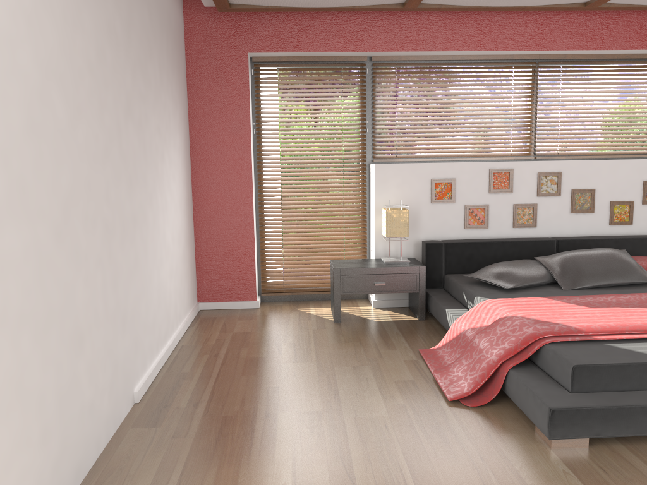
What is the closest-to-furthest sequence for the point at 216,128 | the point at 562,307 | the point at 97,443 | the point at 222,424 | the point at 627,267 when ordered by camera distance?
1. the point at 97,443
2. the point at 222,424
3. the point at 562,307
4. the point at 627,267
5. the point at 216,128

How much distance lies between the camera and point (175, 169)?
13.2ft

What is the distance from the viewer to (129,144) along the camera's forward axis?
9.47 feet

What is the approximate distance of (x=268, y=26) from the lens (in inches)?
176

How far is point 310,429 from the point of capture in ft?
8.39

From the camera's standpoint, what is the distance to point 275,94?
4.73 m

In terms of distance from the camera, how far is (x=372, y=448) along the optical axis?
2377 millimetres

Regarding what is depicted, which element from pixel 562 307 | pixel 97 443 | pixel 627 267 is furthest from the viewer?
pixel 627 267

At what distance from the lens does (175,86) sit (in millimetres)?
4081

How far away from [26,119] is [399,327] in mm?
2969

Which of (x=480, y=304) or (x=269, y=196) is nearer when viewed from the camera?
(x=480, y=304)

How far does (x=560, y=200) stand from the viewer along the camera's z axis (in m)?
4.69

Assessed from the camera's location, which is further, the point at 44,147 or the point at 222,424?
the point at 222,424

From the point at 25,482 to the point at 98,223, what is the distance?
1075 millimetres

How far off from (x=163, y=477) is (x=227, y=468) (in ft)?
0.80

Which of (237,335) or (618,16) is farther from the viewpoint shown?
(618,16)

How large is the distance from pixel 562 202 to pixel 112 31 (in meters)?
3.68

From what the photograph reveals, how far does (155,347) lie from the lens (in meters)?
3.32

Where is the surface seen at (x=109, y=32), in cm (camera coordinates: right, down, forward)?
(-100, -98, 262)

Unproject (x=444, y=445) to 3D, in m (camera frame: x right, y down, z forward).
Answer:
(0.52, 0.87, 2.39)

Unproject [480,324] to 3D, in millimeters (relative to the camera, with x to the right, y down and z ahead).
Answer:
(924, 485, 3298)

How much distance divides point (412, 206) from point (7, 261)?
11.3 feet

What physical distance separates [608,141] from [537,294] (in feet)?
6.58
